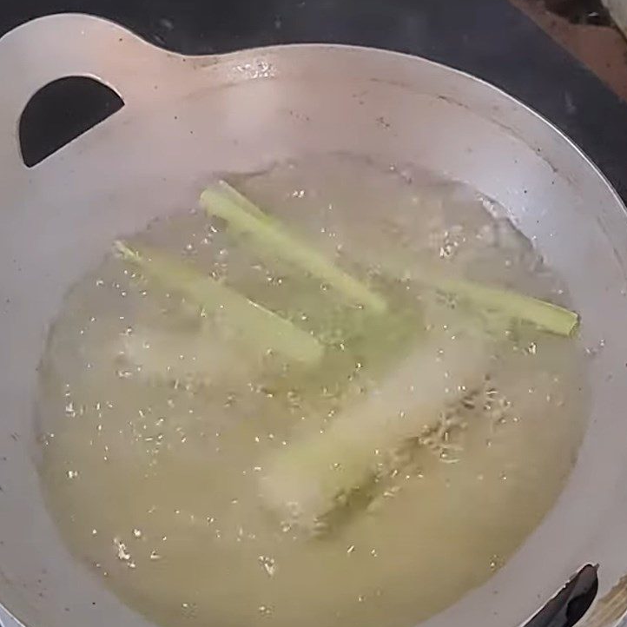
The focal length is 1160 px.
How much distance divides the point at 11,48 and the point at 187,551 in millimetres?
344

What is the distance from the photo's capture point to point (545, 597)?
599 millimetres

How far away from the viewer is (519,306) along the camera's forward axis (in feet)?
2.46

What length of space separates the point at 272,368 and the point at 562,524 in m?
0.22

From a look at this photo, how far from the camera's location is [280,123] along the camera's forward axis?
83 centimetres

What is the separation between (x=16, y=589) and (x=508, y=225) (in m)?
0.40

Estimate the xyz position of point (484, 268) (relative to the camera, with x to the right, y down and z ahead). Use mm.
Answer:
(117, -31, 791)

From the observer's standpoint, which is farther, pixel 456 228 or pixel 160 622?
pixel 456 228

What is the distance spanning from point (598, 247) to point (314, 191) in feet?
0.71

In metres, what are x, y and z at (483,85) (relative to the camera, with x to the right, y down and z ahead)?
(0.11, -0.15, 0.76)

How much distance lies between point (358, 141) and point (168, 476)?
0.92 ft

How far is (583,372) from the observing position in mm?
722

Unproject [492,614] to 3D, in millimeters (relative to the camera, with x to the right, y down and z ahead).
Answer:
(94, 158, 606)

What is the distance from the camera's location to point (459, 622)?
61 centimetres

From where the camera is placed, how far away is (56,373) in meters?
0.77

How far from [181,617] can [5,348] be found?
22cm

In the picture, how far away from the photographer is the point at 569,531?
0.62 metres

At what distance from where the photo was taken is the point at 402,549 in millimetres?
676

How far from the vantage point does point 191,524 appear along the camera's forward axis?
0.70 meters

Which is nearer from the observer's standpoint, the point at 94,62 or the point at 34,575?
the point at 34,575

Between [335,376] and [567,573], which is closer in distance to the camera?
[567,573]
